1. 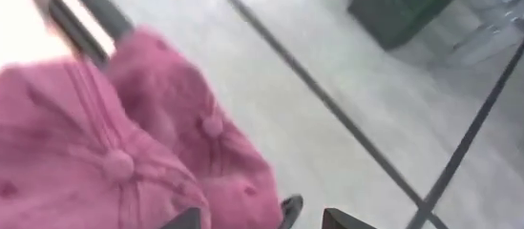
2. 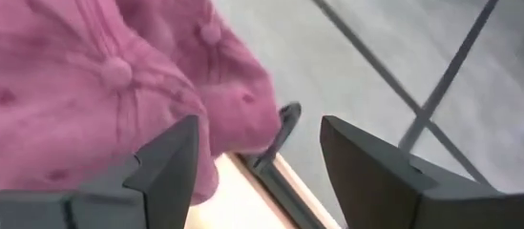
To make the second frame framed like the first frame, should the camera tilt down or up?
up

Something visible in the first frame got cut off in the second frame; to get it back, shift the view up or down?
up

